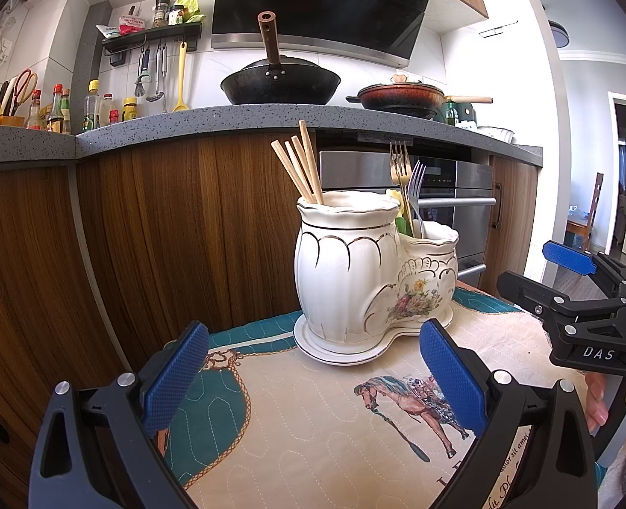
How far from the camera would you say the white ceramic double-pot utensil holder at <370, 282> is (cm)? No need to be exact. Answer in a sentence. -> It's roughly 19 centimeters from the lens.
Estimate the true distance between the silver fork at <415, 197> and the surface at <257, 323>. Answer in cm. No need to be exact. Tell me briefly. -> About 24 centimeters, straight-line.
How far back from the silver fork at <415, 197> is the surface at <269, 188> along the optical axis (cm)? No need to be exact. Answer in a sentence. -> I'd say 17 centimeters.
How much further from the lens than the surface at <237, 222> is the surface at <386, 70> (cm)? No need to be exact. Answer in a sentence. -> I'd say 55 centimeters.
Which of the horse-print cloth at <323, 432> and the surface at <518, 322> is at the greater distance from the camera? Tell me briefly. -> Farther: the surface at <518, 322>
